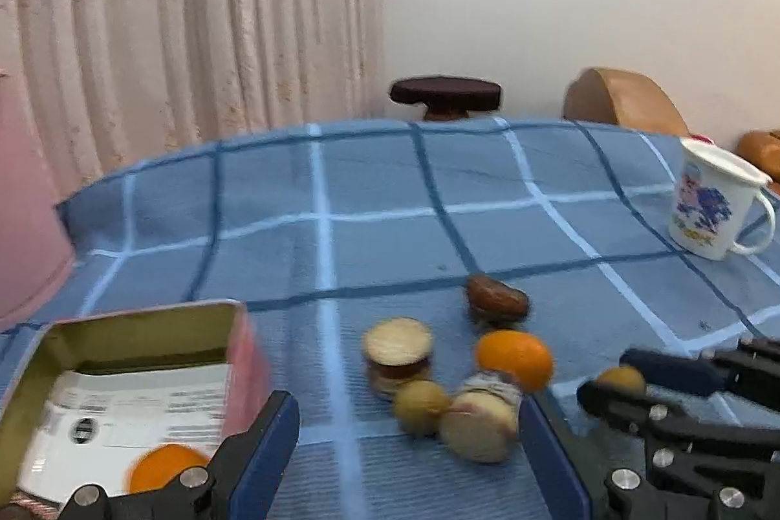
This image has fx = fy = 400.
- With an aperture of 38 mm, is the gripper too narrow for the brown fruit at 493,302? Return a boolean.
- False
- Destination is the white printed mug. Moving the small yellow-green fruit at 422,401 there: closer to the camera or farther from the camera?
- Farther.
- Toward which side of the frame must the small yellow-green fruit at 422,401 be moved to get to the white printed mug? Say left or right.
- Right.
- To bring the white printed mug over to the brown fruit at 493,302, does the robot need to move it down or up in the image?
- Down.
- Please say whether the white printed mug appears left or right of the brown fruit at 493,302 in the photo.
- Right.
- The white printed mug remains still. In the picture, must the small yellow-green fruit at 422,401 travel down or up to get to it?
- Up.
